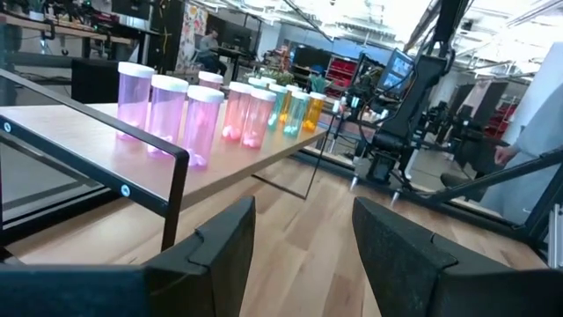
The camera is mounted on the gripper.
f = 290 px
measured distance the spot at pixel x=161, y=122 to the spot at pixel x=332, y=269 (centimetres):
30
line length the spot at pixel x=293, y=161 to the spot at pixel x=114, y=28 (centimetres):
389
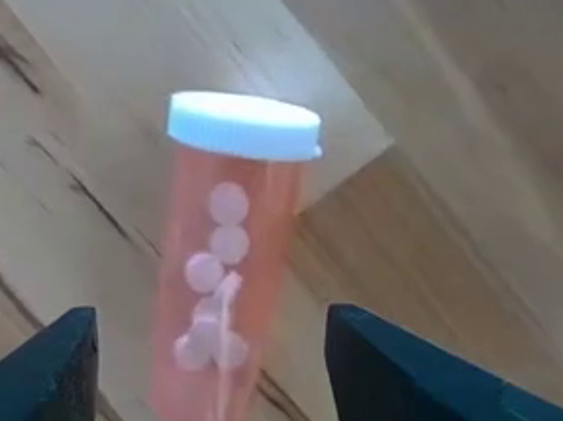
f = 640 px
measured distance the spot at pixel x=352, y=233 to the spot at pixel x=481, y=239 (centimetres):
2
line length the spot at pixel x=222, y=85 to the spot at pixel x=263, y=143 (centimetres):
3
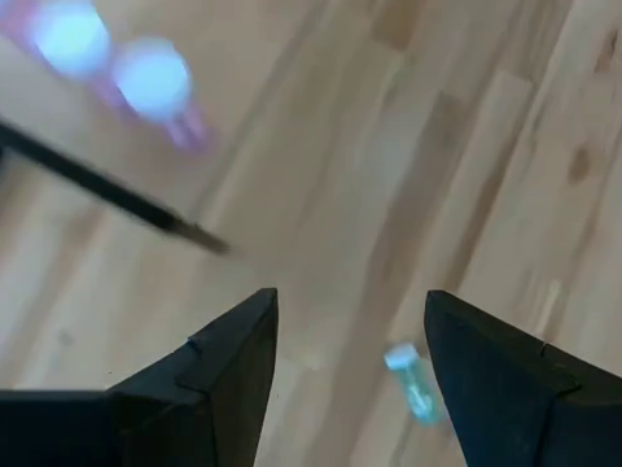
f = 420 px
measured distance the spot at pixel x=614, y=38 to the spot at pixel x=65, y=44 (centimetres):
48
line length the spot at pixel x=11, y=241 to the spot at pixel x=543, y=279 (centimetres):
47
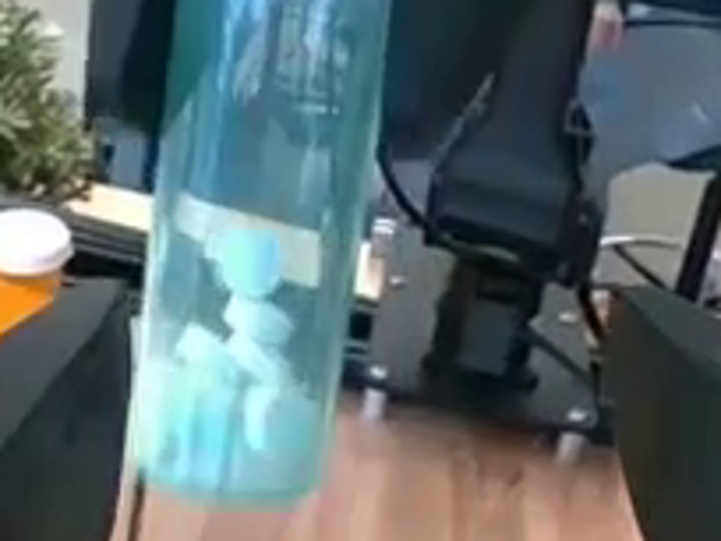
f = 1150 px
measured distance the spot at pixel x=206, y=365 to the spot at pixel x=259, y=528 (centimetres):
44
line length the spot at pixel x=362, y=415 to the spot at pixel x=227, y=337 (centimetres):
52
